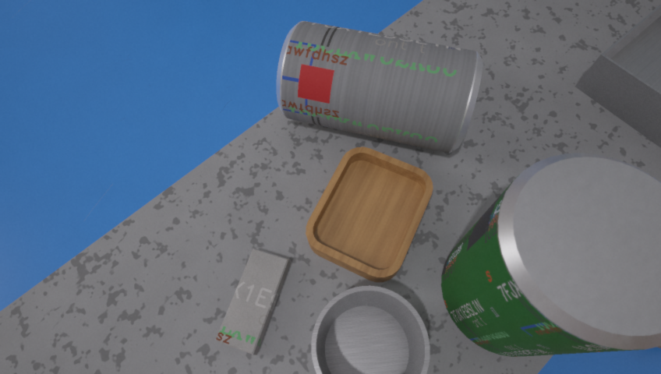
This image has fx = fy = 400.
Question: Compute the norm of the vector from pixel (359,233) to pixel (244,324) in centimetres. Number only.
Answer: 8.9

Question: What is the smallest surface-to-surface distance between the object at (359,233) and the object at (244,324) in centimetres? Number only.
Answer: 1.6

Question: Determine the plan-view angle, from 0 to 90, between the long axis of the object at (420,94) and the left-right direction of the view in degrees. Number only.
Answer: 16

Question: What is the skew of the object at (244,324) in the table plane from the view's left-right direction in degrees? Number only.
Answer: 72

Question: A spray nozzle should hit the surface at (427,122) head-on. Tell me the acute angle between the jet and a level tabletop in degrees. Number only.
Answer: 25

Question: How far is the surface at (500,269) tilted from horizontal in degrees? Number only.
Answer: 90

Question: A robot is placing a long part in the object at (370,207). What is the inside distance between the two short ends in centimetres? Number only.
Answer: 6.9

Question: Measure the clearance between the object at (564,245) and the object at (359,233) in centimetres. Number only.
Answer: 2.4

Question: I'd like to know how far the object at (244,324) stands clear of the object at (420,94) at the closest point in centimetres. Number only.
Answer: 9.1

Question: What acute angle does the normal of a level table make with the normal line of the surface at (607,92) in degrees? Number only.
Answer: 90

